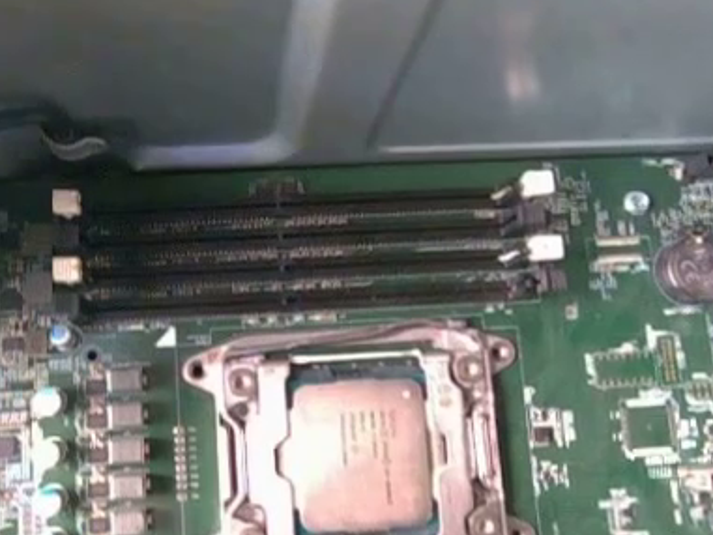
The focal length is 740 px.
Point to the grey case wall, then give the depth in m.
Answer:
[227,4], 0.155 m

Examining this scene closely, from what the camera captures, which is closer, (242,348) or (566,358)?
(242,348)

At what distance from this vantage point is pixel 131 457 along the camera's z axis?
0.678 feet

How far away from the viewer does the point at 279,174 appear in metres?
0.240

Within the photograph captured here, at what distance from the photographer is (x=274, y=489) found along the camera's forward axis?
21.2 cm

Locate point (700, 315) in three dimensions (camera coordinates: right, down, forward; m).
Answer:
(0.111, 0.016, 0.254)

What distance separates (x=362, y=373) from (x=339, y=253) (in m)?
0.038

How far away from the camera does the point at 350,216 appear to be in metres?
0.239

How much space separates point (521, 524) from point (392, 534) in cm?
4.0

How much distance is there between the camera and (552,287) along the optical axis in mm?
227

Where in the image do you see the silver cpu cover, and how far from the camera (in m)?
(246, 474), 0.213 m

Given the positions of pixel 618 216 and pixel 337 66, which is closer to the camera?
pixel 337 66

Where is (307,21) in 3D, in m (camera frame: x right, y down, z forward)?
(-0.011, -0.053, 0.162)

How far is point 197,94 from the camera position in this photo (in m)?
0.194

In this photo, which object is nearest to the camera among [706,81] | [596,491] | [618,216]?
[706,81]

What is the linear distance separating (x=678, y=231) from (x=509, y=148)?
63 mm

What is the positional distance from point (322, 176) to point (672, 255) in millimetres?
115

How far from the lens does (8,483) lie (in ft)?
0.675

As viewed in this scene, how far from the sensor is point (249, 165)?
240mm
